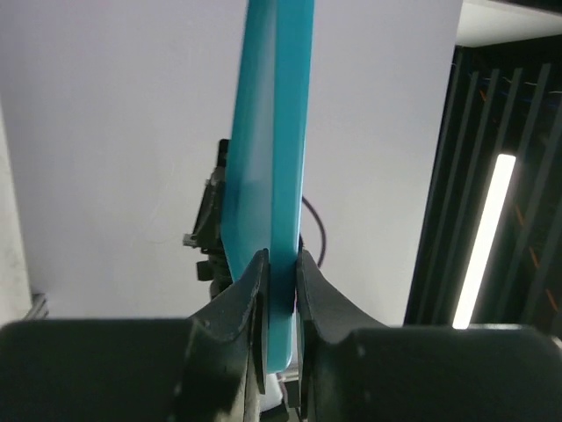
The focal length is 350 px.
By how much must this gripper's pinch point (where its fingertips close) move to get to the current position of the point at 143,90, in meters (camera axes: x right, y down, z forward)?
(-0.275, -0.256, 0.515)

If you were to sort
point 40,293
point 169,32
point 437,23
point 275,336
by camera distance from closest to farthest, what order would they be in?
point 275,336 → point 169,32 → point 40,293 → point 437,23

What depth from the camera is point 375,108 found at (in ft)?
2.698

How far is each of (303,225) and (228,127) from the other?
0.300 metres

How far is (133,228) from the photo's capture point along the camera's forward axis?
74.5 centimetres

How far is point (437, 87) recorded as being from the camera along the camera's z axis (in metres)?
0.859

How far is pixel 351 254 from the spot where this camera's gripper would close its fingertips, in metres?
0.823

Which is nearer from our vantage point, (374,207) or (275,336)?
(275,336)

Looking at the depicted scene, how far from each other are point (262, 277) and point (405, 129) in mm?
851

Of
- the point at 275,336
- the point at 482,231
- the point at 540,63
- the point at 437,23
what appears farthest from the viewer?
the point at 482,231

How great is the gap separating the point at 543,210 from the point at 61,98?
7.499 feet

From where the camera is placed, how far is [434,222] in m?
2.790

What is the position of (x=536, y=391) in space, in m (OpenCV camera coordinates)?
(0.022, 0.016, 0.030)

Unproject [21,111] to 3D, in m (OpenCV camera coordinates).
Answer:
(-0.477, -0.182, 0.614)

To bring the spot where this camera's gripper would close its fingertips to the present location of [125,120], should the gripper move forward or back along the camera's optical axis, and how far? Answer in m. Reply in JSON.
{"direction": "forward", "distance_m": 0.523}

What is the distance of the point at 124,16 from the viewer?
2.023ft

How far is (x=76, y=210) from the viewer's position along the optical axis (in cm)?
69.9

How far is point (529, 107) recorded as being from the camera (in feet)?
6.371

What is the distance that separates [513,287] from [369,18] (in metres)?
2.049

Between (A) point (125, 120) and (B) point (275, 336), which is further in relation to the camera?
(A) point (125, 120)

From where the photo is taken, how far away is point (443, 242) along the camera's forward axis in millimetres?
2800

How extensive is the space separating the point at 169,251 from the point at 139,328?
0.797 m

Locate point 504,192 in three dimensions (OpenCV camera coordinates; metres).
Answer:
(1.365, -0.126, 2.132)

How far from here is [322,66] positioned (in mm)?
749

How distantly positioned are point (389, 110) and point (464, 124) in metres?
1.899

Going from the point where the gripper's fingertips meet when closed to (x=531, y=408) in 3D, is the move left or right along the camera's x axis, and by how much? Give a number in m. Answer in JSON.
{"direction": "right", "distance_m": 0.023}
